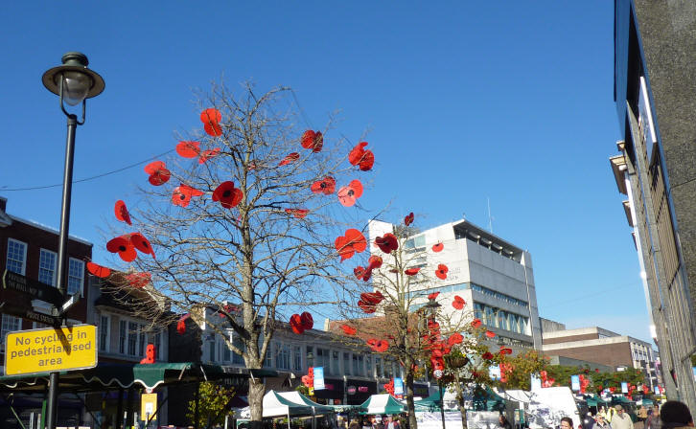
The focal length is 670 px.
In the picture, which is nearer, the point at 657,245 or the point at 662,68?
the point at 662,68

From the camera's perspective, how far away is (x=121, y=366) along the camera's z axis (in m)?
11.2

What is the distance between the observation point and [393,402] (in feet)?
98.7

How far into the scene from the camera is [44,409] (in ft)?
37.1

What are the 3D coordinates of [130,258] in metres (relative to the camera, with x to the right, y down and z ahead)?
(-4.29, 0.86, 13.18)

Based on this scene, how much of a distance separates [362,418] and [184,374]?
32297mm

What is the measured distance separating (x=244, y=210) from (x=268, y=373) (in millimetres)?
3538

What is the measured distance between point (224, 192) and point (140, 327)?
2538 centimetres

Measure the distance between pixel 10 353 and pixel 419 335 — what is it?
2127 cm

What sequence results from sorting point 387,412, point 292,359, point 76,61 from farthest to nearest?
point 292,359
point 387,412
point 76,61

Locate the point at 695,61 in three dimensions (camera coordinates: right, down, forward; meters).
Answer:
(6.05, -2.66, 11.62)

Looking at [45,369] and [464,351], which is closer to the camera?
[45,369]

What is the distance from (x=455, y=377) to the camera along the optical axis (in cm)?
2944

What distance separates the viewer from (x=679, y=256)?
13180 mm

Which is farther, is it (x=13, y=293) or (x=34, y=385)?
(x=34, y=385)

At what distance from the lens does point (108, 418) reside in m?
13.9

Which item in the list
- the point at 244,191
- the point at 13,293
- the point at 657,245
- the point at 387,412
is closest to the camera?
the point at 13,293

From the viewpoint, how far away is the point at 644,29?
12.4 metres

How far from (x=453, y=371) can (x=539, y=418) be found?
7.21 metres

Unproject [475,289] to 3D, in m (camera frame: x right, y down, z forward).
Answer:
(15.30, 8.99, 79.81)

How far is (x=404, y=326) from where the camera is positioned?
26.5 m

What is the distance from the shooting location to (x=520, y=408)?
31797mm

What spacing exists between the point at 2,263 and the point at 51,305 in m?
24.1
